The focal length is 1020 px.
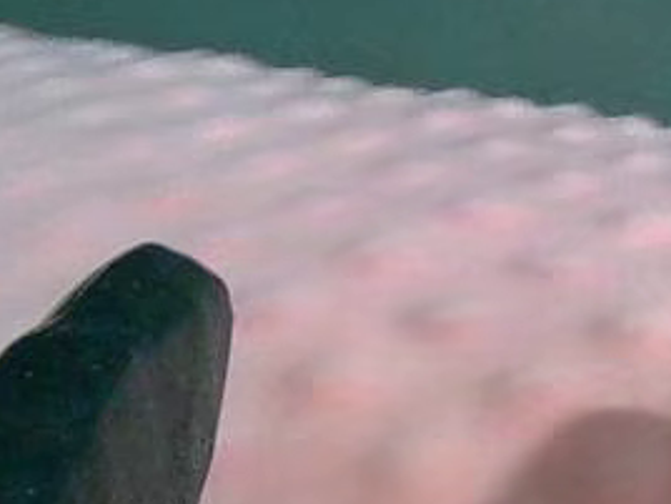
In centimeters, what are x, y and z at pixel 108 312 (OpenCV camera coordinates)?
(-1.8, 0.5, 8.7)

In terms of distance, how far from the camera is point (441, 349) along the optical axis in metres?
0.133

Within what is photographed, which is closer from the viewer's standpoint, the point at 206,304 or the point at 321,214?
the point at 206,304

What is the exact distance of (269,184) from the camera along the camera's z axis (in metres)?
0.172

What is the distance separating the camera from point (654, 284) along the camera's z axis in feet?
0.470

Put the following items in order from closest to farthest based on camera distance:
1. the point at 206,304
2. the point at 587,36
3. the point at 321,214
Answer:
the point at 206,304
the point at 321,214
the point at 587,36

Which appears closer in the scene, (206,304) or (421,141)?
(206,304)

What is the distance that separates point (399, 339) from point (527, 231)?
0.110 feet

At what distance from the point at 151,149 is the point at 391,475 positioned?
87 millimetres

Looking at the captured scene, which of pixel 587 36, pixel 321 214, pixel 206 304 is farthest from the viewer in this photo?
pixel 587 36

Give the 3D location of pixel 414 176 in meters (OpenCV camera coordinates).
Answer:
(0.014, -0.013, 0.173)

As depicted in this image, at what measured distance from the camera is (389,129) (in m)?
0.190

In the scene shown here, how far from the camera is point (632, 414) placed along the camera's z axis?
122mm

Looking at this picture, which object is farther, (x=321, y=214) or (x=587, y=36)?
(x=587, y=36)

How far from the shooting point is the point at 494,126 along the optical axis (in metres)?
0.192

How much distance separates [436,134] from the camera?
0.188 m

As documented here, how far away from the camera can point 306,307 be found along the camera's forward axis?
14.1cm

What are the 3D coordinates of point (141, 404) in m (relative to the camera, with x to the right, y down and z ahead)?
(-0.014, 0.012, 0.080)

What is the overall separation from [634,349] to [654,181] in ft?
0.162

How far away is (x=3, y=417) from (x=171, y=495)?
0.023 meters

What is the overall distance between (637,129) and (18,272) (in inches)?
4.66

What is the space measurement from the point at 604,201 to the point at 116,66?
4.16 inches

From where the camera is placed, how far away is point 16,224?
16.3 cm
